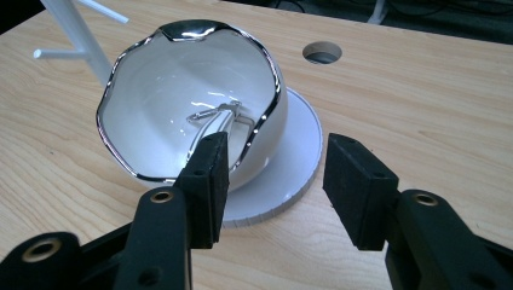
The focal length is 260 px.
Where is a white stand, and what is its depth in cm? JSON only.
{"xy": [87, 51], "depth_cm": 24.0}
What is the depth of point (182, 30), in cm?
18.1
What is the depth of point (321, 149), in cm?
23.6
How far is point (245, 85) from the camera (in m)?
0.22
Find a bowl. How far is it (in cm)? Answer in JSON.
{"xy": [195, 87], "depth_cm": 24.2}
